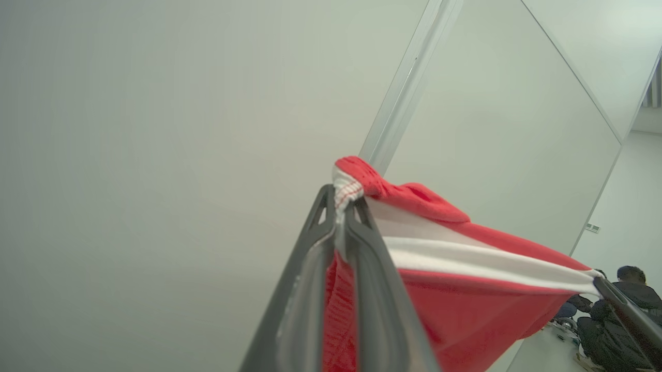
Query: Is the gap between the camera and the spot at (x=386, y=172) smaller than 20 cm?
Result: No.
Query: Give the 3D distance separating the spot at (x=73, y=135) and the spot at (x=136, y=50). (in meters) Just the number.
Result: 0.129
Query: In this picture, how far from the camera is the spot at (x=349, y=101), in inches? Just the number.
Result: 17.1
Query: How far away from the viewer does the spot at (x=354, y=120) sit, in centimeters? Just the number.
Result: 44.6
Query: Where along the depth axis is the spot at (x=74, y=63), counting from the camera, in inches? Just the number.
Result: 10.8
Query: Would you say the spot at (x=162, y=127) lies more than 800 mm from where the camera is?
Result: No.
